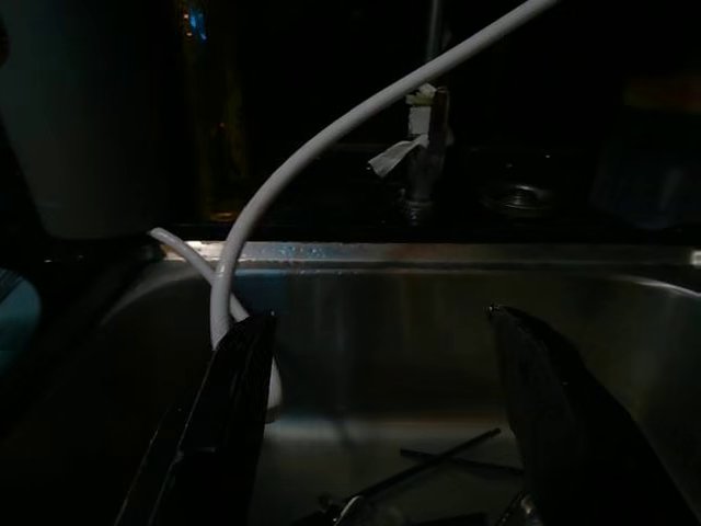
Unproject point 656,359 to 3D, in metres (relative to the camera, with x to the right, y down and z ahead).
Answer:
(0.285, 0.094, 0.405)

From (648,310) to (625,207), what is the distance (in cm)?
10.3

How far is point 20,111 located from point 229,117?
0.500 feet

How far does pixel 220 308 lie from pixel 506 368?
18.9cm

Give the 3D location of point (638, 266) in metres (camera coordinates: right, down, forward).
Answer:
(0.272, 0.008, 0.412)

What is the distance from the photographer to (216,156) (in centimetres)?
39.9

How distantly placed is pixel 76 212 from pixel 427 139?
0.306 meters

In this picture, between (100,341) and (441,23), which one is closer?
(100,341)

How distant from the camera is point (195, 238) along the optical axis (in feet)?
1.347

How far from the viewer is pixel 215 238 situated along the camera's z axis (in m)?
0.413

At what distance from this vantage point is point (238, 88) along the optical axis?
14.88 inches

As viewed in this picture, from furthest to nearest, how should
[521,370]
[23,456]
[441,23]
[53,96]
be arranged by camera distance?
[441,23], [53,96], [23,456], [521,370]

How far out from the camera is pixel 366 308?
0.417 meters

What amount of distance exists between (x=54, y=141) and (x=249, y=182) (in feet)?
0.518

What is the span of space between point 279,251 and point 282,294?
0.040 m

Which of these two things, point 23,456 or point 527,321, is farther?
point 23,456

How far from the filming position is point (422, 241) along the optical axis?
42.1 cm

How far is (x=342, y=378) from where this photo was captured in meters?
0.454

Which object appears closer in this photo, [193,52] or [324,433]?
[193,52]

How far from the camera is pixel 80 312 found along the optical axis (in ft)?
1.024

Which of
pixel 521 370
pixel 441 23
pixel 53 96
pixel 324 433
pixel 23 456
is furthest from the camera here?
pixel 324 433

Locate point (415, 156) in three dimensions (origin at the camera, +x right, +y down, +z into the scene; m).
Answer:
(0.060, -0.094, 0.405)

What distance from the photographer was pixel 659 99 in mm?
387
